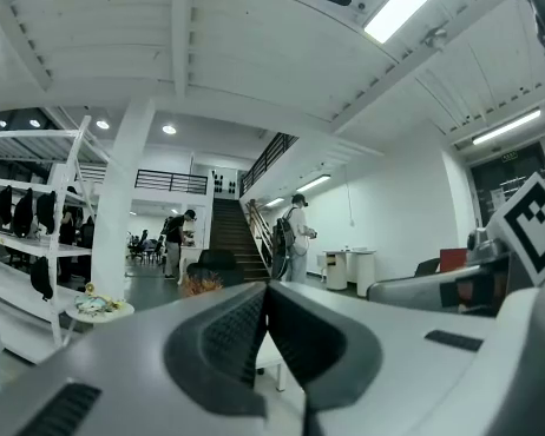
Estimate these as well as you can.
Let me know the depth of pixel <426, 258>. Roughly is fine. approximately 216 cm
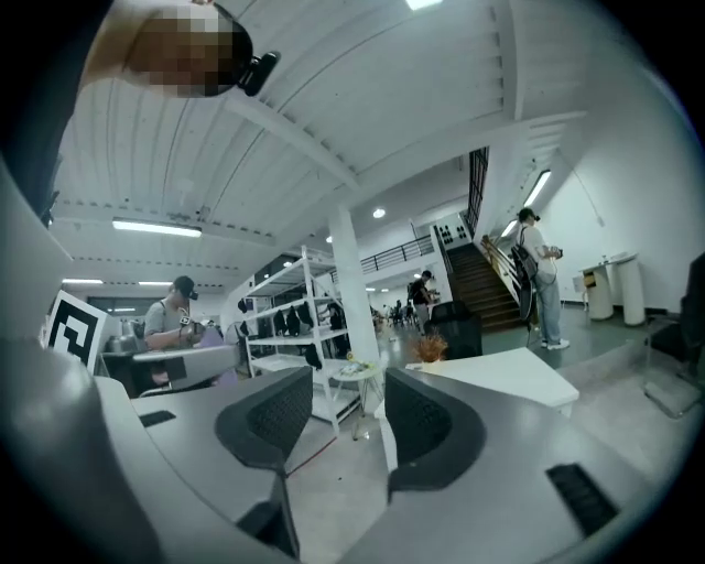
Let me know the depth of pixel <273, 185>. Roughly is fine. approximately 174 cm
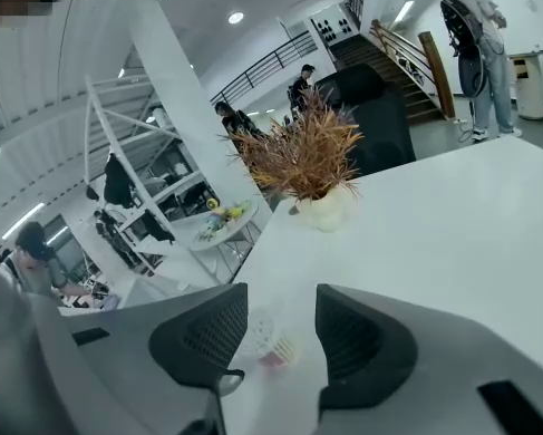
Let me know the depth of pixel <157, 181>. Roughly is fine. approximately 152 cm
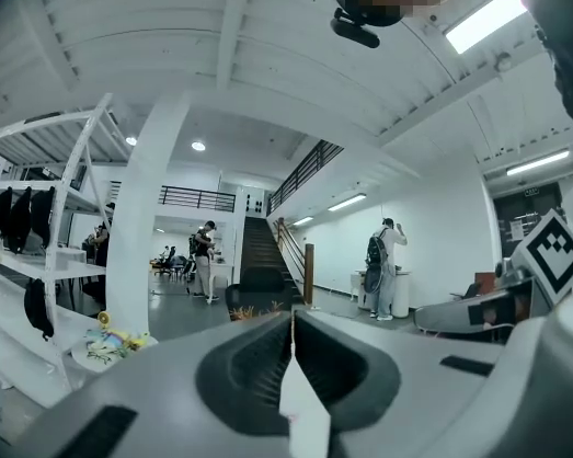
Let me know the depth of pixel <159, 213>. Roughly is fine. approximately 520 cm
